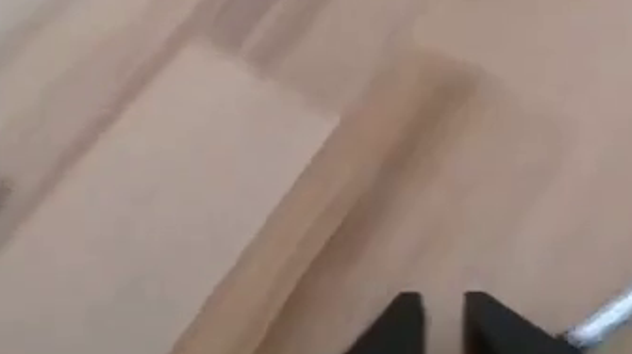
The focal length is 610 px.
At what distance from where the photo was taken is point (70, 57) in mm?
144

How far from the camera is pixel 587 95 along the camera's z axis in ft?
0.42

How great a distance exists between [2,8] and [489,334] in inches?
5.15

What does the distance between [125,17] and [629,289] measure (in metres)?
0.12

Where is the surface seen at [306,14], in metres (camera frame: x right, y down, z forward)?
(-0.002, -0.037, 0.143)

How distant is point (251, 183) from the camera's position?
128mm

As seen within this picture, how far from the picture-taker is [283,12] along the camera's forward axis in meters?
0.14

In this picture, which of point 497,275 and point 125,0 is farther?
point 125,0

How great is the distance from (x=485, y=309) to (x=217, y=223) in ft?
0.19

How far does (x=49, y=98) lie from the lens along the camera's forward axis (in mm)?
140

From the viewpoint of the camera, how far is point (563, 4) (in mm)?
139

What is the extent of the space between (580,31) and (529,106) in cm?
2.4

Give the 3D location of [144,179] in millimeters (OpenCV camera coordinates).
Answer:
(-35, 1, 131)

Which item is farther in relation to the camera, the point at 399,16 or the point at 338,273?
the point at 399,16

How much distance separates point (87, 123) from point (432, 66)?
7.5cm

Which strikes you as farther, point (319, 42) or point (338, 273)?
point (319, 42)

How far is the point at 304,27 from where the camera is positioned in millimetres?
142

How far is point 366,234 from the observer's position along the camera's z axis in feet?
0.40

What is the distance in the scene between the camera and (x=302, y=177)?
5.04 inches

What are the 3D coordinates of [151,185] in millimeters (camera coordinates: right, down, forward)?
(-33, 2, 130)
